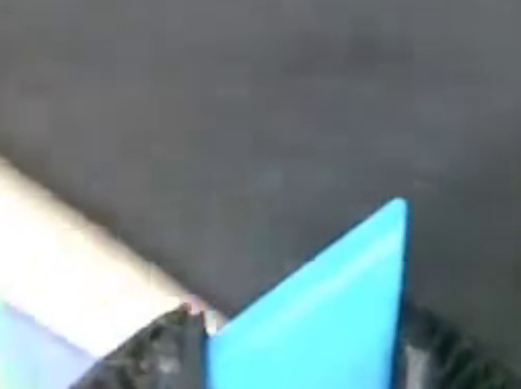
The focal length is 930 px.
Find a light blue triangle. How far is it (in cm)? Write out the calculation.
Location: (299, 367)
Edge pixels: (208, 351), (392, 369)
Size in pixels = sqrt((392 - 208)**2 + (369 - 351)**2) = 185 px
Physical size ~ 2.5 cm
Depth = focal length * physical size / size in pixels = 930 * 2.5 / 185 = 12.6 cm
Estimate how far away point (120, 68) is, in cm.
13.3
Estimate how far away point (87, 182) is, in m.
0.140
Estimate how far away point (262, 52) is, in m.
0.132
